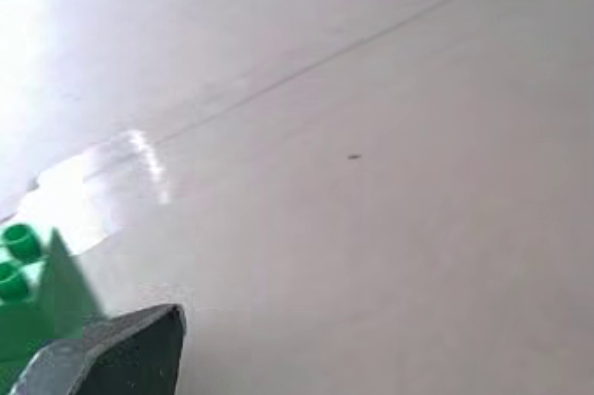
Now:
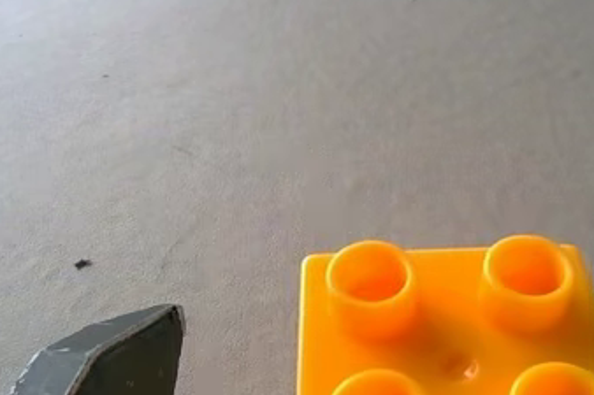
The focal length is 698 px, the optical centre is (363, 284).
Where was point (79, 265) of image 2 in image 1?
out of view
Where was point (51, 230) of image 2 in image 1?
out of view
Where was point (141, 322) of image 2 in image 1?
on the gripper
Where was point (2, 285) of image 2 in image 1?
out of view
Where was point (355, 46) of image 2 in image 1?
out of view
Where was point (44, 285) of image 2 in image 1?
out of view
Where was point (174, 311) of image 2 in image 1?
on the gripper
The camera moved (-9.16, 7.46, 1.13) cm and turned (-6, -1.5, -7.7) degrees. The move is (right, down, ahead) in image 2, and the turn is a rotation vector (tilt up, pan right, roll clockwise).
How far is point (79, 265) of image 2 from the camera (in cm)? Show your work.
In image 1: out of view, so can't triangulate
Depth by eye ≈ 13.2 cm
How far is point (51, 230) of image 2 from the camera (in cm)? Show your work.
In image 1: out of view, so can't triangulate
Depth by eye ≈ 13.8 cm
